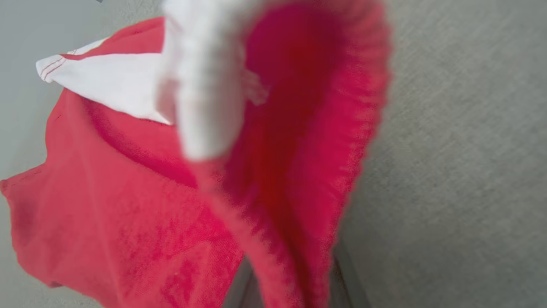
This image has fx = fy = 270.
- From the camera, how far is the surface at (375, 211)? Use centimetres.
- 9.3 centimetres
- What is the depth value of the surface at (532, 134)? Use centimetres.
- 7.4 centimetres
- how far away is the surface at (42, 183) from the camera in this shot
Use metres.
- 0.233 metres
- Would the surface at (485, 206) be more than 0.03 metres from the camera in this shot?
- Yes
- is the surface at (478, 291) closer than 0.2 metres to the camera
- Yes
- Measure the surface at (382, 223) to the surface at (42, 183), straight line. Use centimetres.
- 26.9 centimetres
